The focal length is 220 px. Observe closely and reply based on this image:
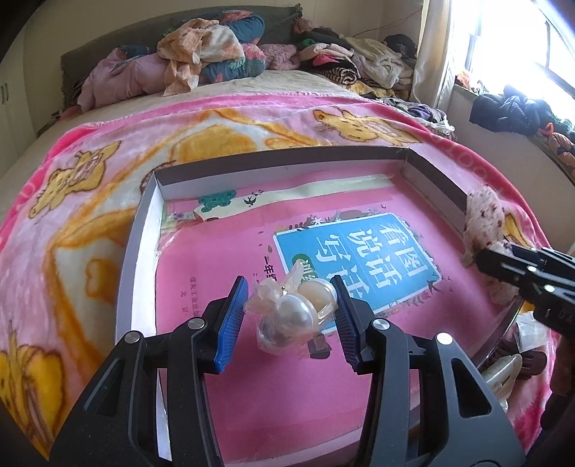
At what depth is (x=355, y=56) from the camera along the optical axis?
1.171 m

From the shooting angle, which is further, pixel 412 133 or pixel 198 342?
pixel 412 133

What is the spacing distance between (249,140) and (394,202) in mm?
218

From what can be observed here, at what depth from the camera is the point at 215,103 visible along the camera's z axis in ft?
1.459

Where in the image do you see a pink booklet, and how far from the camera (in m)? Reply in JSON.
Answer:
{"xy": [252, 259], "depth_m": 0.157}

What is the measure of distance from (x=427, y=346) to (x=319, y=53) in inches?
63.70

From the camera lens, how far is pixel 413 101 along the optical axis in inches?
49.72

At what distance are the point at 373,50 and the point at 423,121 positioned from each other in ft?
2.495

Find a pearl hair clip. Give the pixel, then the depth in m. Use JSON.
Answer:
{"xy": [295, 313], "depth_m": 0.088}

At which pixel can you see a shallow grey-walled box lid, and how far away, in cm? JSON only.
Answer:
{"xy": [140, 230], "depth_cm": 13.2}

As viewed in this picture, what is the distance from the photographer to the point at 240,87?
2.272 ft

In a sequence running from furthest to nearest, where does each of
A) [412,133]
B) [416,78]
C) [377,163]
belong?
[416,78]
[412,133]
[377,163]

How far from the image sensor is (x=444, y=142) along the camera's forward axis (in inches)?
14.20

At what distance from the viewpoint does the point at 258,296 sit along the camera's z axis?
0.095 meters

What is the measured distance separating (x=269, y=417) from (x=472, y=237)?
16.9 cm

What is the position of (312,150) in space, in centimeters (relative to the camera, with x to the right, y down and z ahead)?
(2.6, -8.1, 21.8)

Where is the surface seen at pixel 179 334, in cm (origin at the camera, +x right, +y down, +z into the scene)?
(-3.9, 3.8, 6.7)

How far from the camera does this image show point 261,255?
0.522 feet

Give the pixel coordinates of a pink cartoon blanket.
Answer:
(83,187)

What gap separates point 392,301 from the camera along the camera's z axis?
5.33 inches

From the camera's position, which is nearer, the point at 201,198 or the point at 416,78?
the point at 201,198
